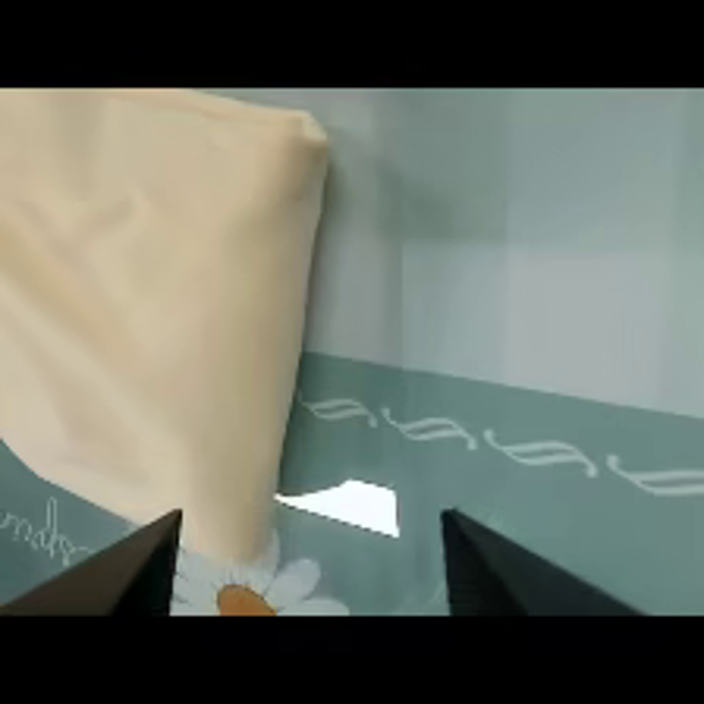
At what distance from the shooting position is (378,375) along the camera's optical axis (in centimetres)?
24.2

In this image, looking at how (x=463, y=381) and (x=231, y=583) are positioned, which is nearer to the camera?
(x=463, y=381)

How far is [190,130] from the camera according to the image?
9.42 inches

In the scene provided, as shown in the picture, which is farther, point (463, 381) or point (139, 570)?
point (463, 381)

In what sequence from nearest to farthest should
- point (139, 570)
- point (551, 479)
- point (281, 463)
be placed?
point (139, 570), point (551, 479), point (281, 463)

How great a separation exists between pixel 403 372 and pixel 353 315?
2.5 cm

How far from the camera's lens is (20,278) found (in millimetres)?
301

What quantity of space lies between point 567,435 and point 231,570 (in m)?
0.178

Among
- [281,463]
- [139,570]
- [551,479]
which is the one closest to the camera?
[139,570]

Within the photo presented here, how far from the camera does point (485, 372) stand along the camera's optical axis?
8.61 inches

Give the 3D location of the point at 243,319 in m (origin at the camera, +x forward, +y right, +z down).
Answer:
(0.240, -0.021, -0.024)

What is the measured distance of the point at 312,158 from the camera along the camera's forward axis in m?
0.218

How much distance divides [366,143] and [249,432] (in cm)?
10.5

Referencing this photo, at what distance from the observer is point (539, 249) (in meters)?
0.196

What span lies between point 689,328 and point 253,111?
0.465 feet

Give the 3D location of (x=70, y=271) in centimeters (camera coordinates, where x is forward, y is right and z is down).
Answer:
(28.8, -9.4, -4.8)

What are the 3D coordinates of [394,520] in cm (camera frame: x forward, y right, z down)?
(26.2, 3.2, 4.7)

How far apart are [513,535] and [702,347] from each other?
85 mm

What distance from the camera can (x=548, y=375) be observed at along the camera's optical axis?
0.208 metres

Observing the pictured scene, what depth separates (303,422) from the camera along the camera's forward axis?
0.886 ft

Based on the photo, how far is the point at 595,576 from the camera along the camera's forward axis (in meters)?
0.223

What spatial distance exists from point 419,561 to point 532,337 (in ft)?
0.321
